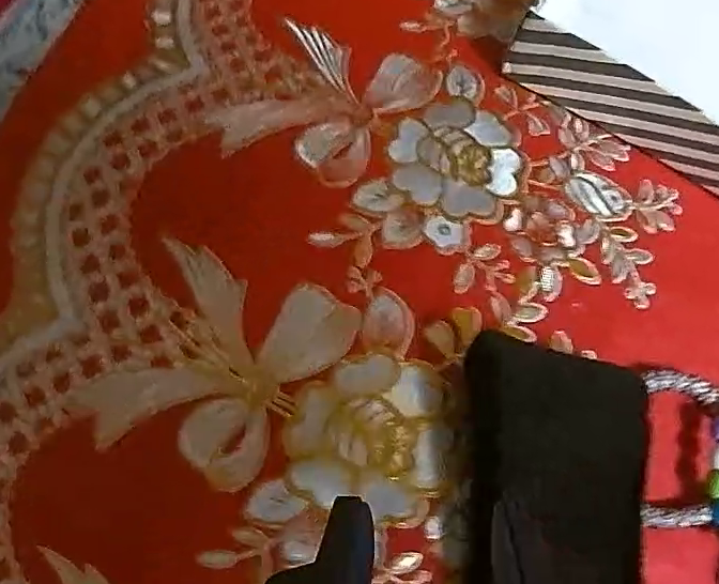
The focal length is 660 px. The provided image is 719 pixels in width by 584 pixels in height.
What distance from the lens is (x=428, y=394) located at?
0.199 meters

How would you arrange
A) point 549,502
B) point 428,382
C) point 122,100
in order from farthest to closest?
point 122,100 → point 428,382 → point 549,502

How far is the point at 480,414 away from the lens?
7.34 inches

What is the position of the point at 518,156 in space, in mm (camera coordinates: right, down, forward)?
(58, -51, 236)

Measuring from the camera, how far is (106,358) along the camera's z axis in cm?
19.2

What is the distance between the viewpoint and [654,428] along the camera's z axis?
0.662 ft

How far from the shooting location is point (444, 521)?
0.185 meters

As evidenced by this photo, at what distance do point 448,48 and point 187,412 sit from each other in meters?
0.171

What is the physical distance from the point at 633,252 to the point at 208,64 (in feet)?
0.571

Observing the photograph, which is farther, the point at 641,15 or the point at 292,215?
the point at 641,15

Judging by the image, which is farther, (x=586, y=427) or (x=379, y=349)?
(x=379, y=349)

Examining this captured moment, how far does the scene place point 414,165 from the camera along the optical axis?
0.750 ft

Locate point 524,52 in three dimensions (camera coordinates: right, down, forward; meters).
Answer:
(0.060, -0.091, 0.231)

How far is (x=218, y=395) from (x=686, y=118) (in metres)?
0.188

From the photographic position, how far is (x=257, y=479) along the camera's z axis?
18.3 centimetres

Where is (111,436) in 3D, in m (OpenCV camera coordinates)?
(-0.075, 0.041, 0.183)

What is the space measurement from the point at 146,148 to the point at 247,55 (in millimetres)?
55

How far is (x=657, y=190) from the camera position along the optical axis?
239 mm

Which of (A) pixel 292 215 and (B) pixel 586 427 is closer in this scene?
(B) pixel 586 427

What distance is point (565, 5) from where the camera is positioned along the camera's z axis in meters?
0.269

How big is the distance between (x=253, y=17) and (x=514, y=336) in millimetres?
161

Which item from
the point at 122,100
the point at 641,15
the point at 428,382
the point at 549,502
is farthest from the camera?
the point at 641,15

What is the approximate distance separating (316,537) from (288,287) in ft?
0.253
